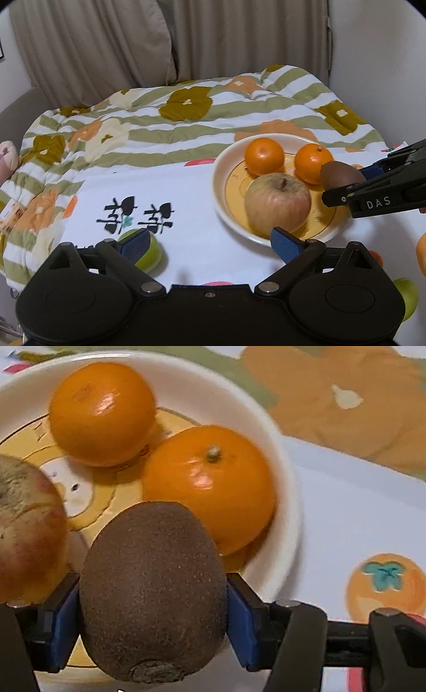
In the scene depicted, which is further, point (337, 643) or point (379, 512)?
point (379, 512)

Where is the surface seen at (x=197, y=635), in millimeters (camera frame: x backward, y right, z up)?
(-120, -4, -31)

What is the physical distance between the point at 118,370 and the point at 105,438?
0.124ft

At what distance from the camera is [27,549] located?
0.530 feet

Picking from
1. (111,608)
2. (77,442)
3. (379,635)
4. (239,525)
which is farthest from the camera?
(77,442)

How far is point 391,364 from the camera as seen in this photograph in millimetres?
560

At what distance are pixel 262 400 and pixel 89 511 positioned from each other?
0.345 metres

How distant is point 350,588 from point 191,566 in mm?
124

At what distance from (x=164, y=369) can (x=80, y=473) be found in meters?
0.078

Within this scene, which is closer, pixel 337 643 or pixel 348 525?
pixel 337 643

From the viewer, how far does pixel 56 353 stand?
23.73 inches

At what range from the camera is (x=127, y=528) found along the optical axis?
13.1cm

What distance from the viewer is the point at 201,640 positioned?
0.396 feet

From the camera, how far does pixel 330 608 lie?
0.709 feet

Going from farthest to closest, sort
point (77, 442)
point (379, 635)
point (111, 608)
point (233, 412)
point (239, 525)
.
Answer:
point (233, 412) → point (77, 442) → point (239, 525) → point (111, 608) → point (379, 635)

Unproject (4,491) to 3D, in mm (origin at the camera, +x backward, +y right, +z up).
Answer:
(-167, -82, 10)

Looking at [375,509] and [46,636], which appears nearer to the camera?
[46,636]

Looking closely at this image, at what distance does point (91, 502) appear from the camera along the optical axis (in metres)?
0.235

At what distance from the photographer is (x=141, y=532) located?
129mm

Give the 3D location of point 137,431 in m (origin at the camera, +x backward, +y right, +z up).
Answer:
(-0.224, -0.037, 0.044)

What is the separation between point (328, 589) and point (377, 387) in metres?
0.407

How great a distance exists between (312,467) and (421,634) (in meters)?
0.195

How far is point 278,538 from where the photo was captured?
199 millimetres
